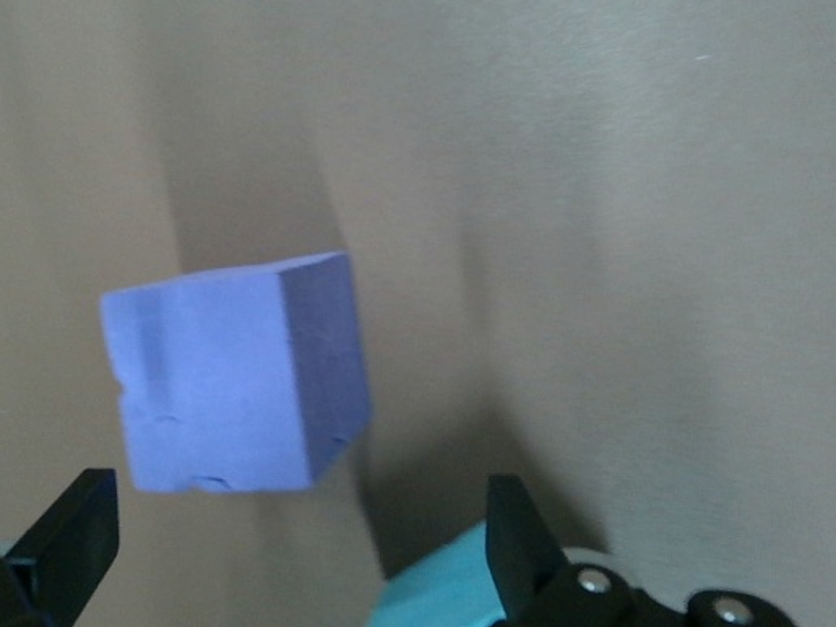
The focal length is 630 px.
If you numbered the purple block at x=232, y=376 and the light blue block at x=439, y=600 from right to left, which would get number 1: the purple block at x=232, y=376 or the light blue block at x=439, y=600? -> the light blue block
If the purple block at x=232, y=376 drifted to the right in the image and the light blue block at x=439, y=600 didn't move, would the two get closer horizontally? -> yes
